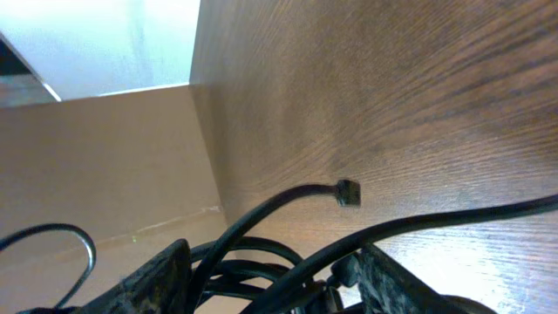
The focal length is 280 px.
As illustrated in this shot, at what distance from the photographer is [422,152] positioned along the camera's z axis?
187 millimetres

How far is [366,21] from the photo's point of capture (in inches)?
8.05

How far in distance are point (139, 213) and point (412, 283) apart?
85.9 cm

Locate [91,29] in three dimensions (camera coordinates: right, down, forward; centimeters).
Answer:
(-38.2, -26.1, 57.8)

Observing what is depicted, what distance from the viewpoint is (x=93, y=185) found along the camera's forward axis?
777 millimetres

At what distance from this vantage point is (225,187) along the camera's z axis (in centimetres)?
76.5

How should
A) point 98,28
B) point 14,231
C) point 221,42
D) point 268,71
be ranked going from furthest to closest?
point 14,231 > point 98,28 > point 221,42 > point 268,71

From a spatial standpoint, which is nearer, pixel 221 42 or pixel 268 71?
pixel 268 71

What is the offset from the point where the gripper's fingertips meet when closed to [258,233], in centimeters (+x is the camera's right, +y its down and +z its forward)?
(-3.7, 12.2, 47.9)

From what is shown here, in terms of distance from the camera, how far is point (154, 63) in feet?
2.504

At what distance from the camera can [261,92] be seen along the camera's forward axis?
1.336 feet

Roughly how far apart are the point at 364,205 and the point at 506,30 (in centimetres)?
16.3

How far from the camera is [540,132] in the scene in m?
0.128

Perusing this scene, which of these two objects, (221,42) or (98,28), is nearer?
(221,42)

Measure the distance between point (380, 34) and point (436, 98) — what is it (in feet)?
0.200

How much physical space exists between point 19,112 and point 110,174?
28.2cm

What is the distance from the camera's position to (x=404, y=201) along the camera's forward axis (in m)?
0.210

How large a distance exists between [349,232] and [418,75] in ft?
0.552

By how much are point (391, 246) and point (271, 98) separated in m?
0.233

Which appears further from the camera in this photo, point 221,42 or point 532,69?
point 221,42

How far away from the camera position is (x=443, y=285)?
195 millimetres

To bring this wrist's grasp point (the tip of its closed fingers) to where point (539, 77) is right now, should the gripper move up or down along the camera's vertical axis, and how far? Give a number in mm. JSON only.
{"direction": "up", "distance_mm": 70}

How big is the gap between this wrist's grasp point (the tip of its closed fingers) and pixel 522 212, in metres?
0.132

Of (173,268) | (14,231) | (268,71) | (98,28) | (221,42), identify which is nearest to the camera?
(173,268)

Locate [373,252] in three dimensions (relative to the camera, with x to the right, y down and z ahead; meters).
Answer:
(0.029, 0.029, 0.085)

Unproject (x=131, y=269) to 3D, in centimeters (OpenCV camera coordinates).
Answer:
(-39.7, 30.9, 76.7)

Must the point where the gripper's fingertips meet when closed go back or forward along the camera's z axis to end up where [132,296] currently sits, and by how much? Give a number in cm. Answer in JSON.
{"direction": "back", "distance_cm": 3.4}
